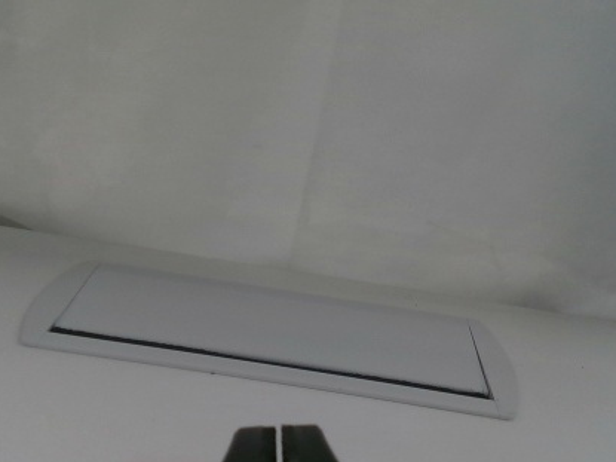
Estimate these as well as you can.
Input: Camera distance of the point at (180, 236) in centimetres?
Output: 56.8
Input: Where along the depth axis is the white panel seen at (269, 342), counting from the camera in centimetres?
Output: 46.1
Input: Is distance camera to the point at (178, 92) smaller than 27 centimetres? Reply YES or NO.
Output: NO
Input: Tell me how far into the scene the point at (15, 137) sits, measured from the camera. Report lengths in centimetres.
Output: 54.2
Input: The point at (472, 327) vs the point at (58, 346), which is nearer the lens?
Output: point at (58, 346)
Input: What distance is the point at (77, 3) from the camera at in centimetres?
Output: 48.6
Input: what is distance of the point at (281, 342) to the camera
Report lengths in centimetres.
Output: 46.3
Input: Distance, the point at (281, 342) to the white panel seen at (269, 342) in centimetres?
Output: 0.8
